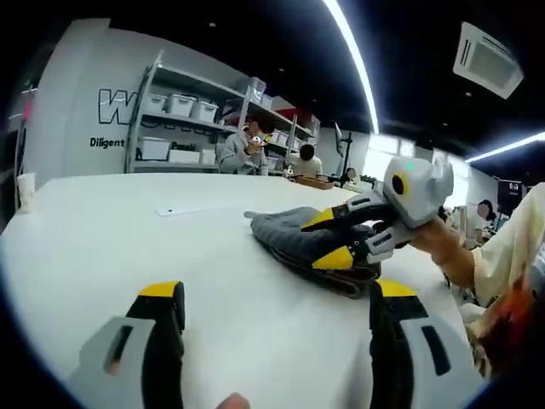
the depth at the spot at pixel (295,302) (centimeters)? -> Around 17.7 centimeters.
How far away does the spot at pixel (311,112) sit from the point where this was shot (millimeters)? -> Close to 4876 millimeters.
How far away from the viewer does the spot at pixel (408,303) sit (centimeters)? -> Roughly 6.9 centimeters from the viewpoint.
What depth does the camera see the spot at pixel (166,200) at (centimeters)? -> The camera is 42.0 centimeters from the spot at pixel (166,200).
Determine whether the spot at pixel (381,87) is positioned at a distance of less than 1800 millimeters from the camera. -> No
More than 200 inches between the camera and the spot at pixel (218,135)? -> No
